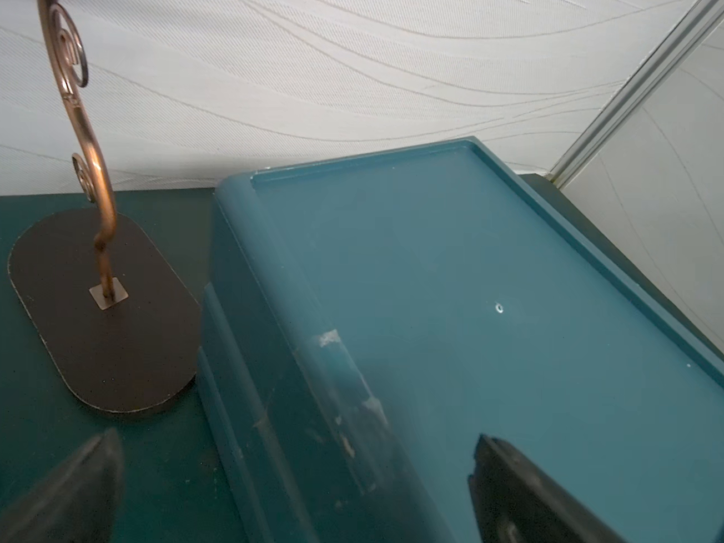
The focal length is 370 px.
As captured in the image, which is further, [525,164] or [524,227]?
[525,164]

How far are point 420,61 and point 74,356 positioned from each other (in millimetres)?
475

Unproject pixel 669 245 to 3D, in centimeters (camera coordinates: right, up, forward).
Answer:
(48.5, 4.3, 69.7)

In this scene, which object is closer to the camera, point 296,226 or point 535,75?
point 296,226

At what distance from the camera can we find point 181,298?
329 mm

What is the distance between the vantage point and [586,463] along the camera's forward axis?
0.483ft

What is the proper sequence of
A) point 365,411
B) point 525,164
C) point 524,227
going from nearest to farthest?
point 365,411
point 524,227
point 525,164

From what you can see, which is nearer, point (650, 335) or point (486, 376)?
point (486, 376)

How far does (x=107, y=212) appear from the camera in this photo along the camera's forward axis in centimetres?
20.1

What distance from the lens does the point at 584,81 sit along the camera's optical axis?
0.64m

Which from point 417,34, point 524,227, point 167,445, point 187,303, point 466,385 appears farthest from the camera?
point 417,34

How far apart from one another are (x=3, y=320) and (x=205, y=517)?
0.23m

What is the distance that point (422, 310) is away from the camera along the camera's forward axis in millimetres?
160

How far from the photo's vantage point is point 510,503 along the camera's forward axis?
89 millimetres

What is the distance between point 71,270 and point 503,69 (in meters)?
0.58

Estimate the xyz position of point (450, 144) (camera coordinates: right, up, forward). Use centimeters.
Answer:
(5.4, 7.7, 24.8)

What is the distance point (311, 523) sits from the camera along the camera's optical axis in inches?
6.00

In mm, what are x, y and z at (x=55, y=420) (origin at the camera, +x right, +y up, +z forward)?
(-231, -105, 252)

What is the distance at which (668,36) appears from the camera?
63.5 centimetres

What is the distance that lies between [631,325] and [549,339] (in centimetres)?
5.4

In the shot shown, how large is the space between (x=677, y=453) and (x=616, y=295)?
7.3 cm

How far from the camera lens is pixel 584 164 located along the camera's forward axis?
76.4 centimetres

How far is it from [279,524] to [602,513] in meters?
0.13
